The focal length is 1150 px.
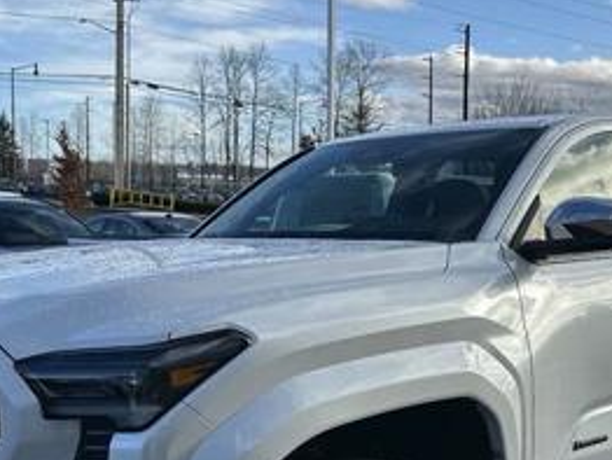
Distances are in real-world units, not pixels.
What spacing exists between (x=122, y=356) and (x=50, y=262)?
105 cm

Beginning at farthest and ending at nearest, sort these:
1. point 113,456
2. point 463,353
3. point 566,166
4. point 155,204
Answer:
point 155,204, point 566,166, point 463,353, point 113,456

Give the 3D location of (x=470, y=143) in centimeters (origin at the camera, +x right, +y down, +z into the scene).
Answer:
(62, -33, 432)

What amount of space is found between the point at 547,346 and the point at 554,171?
2.39ft

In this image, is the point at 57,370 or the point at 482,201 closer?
the point at 57,370

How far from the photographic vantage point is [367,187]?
443 centimetres

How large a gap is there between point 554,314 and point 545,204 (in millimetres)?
471

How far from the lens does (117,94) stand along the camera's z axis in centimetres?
4365

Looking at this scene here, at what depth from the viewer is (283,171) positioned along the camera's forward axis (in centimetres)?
509

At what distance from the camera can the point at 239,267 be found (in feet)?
10.9

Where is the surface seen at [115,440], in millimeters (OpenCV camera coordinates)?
(-441, 491, 2702)

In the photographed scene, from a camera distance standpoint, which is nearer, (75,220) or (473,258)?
(473,258)

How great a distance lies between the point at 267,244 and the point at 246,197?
1.04m

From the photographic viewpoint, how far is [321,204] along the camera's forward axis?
4.53 meters

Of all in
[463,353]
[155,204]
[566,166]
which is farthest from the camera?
[155,204]

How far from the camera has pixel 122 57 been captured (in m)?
44.2

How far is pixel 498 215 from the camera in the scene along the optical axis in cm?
381

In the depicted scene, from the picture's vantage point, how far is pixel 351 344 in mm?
3101

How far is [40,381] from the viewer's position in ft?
9.15

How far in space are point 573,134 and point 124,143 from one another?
41.1 meters

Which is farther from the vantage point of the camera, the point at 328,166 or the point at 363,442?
the point at 328,166

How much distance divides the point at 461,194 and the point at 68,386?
5.71 feet

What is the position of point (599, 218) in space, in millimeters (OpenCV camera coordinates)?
(923, -38, 3555)
